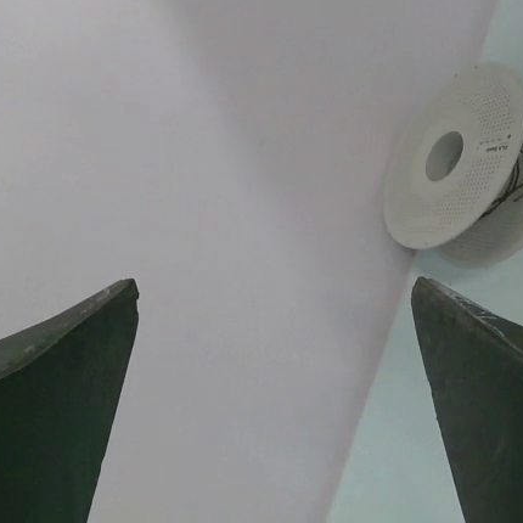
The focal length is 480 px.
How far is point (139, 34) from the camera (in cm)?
49.1
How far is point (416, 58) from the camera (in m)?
0.593
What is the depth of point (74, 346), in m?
0.103
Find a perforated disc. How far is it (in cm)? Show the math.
Location: (455, 157)
Edges: (394, 238), (517, 78)
Span in the image = √((517 - 394)² + (238 - 78)²) = 202 px
Real span ≈ 19.9 cm
Depth = focal length · real span / span in the image = 480 · 19.9 / 202 = 47.3 cm
